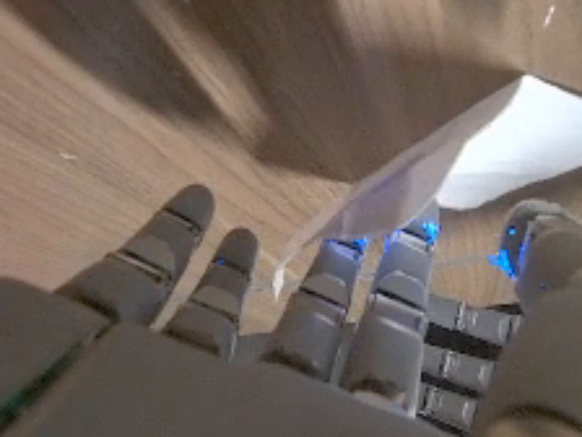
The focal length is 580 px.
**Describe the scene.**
A grey robotic hand with jointed fingers reaches over a wood-grain surface. A thin white sheet, like paper or tissue, is by its fingertips, some of which show bright blue spots. Dark shadows fall across the surface.

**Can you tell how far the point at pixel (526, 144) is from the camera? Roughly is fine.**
235 mm or so.

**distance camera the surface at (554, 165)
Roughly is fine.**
It's about 260 mm away.

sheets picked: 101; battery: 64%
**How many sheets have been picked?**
101 sheets

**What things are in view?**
A grey robotic hand, a thin white sheet and a wood-grain surface are in view.

